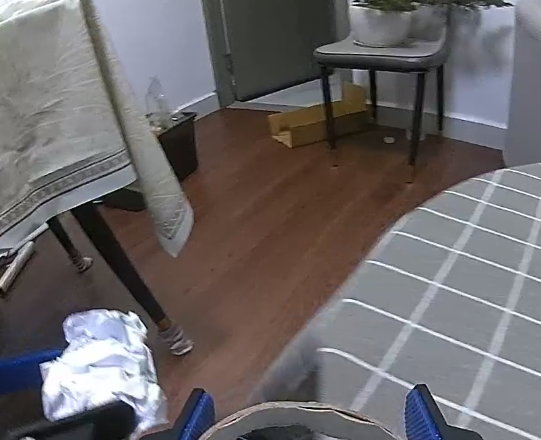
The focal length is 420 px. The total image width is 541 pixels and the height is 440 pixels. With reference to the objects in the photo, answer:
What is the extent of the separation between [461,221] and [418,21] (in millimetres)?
1356

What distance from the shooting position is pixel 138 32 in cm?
183.5

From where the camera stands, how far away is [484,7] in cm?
114.5

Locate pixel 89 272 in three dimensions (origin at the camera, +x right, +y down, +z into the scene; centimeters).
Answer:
(-55.6, 14.3, 117.3)

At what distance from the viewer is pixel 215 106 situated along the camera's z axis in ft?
7.754

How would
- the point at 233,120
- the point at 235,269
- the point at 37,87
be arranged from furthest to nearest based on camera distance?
the point at 233,120, the point at 235,269, the point at 37,87

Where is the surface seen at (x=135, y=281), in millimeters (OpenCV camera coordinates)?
(-257, 109, 751)

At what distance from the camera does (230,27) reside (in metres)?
2.219

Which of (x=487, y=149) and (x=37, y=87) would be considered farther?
(x=487, y=149)

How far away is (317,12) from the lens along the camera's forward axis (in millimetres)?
2504

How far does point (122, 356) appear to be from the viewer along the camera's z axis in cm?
16.5

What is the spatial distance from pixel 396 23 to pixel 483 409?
1360mm

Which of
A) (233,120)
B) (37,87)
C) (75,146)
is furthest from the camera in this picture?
(233,120)

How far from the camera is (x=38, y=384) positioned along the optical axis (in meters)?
0.165

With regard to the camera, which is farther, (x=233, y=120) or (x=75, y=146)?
(x=233, y=120)

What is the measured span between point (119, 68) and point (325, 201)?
0.873 m

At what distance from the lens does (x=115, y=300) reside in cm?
103.7

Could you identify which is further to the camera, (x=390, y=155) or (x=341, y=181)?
(x=390, y=155)

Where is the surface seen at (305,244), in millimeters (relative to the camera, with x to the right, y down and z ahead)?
(95, 67, 1118)

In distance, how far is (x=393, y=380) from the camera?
6.06 inches

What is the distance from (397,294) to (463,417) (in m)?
0.074

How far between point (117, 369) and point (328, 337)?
0.096 meters

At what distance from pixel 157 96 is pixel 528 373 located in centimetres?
153.8
